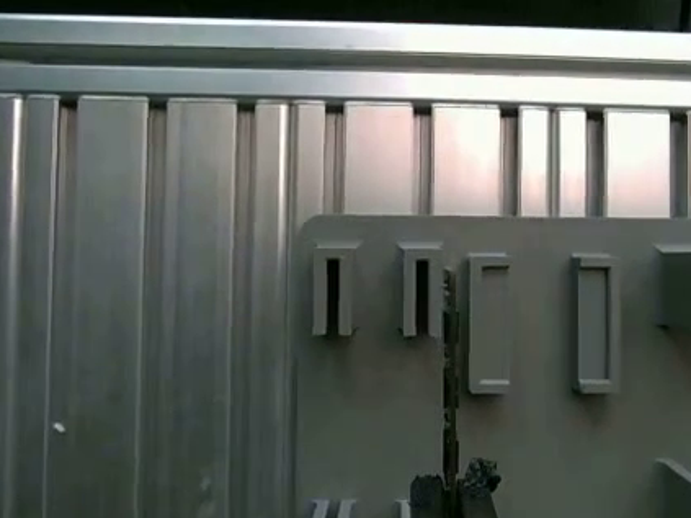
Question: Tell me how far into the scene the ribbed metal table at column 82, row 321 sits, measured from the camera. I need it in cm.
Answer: about 29.6 centimetres

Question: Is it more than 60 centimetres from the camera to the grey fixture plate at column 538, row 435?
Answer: no

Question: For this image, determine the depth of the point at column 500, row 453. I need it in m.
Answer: about 0.281 metres

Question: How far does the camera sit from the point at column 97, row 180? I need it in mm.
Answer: about 295 millimetres

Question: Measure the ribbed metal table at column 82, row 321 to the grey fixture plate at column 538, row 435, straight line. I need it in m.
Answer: about 0.206 metres

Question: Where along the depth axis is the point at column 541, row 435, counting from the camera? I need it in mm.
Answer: about 281 millimetres

